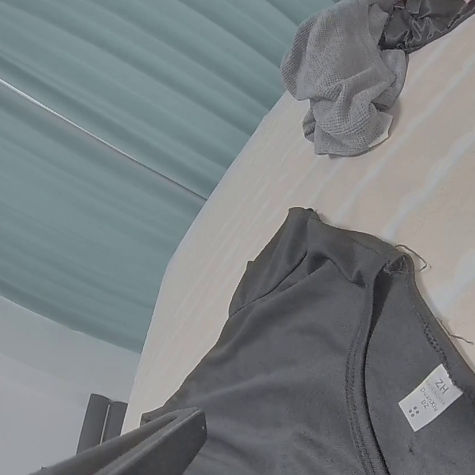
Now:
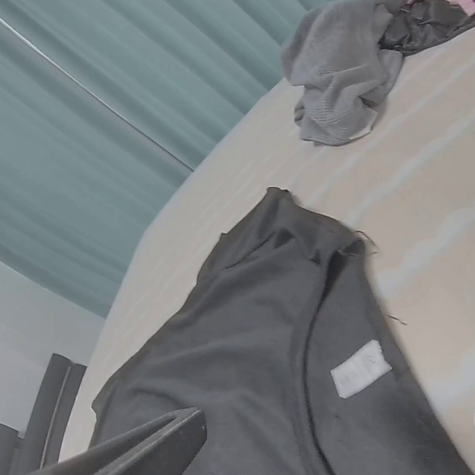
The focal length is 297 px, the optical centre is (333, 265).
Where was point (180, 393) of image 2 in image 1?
[230, 433]
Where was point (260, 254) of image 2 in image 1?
[294, 280]
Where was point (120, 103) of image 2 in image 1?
[125, 143]
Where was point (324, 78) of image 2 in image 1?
[332, 88]
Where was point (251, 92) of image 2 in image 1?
[252, 113]
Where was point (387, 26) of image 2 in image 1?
[385, 25]
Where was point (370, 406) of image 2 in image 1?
[447, 437]
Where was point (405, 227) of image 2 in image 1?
[452, 235]
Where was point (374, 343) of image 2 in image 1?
[441, 368]
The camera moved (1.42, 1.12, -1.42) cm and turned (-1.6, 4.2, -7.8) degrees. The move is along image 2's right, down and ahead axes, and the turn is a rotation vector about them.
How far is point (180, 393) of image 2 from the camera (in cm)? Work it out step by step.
In image 1: (230, 433)
Lens distortion: too large to triangulate
Depth by eye ≈ 26.8 cm
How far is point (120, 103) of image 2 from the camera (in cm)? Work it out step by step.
In image 1: (125, 143)
Lens distortion: too large to triangulate
Depth by eye ≈ 118.9 cm
